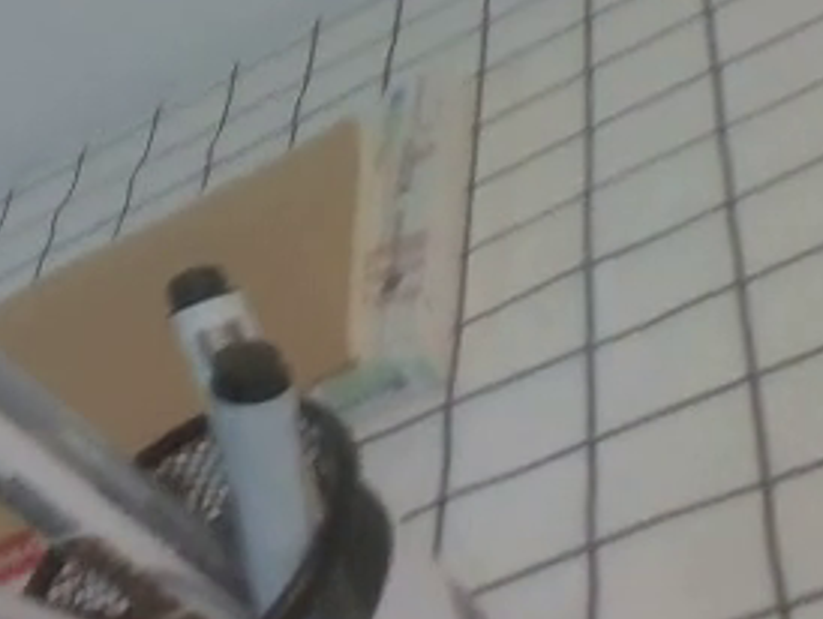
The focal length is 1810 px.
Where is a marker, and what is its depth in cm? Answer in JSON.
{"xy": [256, 401], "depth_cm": 32.4}
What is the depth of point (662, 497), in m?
0.45
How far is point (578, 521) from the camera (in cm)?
46.3
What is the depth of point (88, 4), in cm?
86.1
